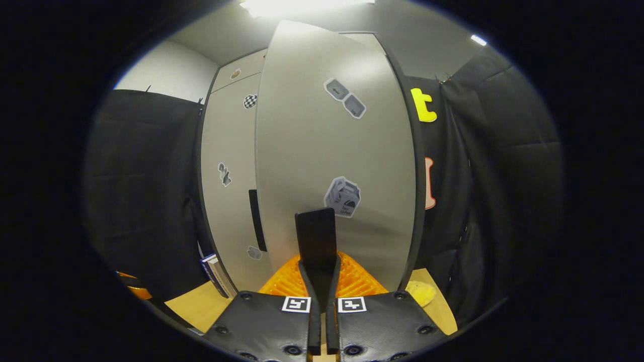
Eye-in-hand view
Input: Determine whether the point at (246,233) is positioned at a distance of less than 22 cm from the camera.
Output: No
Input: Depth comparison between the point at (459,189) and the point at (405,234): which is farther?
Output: The point at (459,189)
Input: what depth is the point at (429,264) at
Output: Around 71.5 cm
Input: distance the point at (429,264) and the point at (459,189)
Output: Around 53.4 cm
